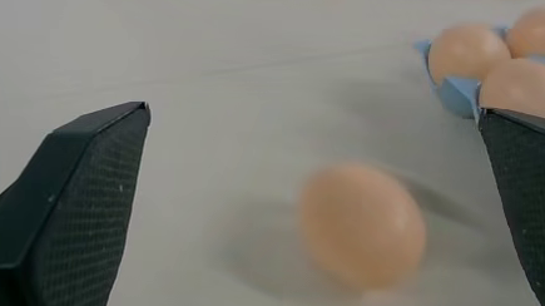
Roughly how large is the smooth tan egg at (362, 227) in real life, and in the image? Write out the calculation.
Physical span: about 4.2 cm
Edges: (328, 168), (395, 283)
Span in pixels = sqrt((395 - 328)^2 + (283 - 168)^2) = 133 px
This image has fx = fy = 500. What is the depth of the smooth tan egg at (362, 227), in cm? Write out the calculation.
Distance from the camera = focal length * physical span / span in pixels = 500 * 4.2 / 133 = 15.8 cm
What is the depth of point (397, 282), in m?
0.170
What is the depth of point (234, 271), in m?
0.172
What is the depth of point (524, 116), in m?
0.094
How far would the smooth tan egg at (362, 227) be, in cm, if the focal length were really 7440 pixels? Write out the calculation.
Distance from the camera = focal length * physical span / span in pixels = 7440 * 4.2 / 133 = 234.9 cm
